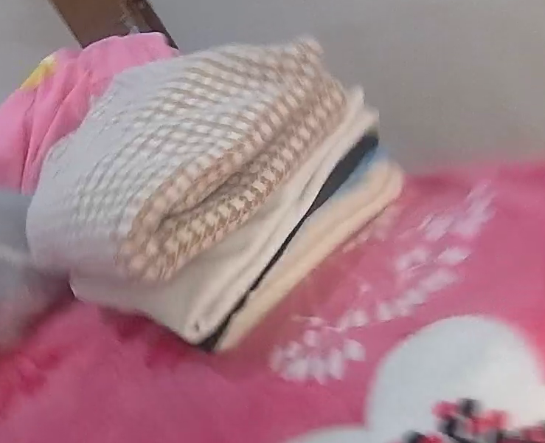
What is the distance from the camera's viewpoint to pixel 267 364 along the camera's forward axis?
32.0 centimetres

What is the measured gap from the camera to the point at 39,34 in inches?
97.81

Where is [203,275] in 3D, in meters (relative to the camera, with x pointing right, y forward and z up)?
(-0.046, 0.361, -0.035)

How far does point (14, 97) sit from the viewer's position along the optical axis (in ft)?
2.21

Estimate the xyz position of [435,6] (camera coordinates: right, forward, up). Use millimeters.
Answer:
(374, 1146, 494)

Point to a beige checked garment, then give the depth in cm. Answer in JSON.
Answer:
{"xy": [212, 177], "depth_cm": 35.2}

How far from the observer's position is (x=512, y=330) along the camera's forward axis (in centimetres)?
25.4

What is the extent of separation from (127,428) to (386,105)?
1.29 meters

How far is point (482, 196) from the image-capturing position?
1.199 feet

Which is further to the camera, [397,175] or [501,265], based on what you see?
[397,175]

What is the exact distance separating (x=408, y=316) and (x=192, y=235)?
145mm

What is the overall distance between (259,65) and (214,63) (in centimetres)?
3.6

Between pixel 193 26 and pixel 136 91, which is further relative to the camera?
pixel 193 26

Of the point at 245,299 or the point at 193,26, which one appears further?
the point at 193,26

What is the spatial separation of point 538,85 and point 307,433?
106.9cm

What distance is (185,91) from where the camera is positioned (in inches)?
15.17

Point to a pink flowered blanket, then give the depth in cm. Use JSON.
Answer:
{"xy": [160, 421], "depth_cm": 32.1}

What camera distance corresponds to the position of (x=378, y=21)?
1297 mm

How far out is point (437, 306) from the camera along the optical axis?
0.29 metres
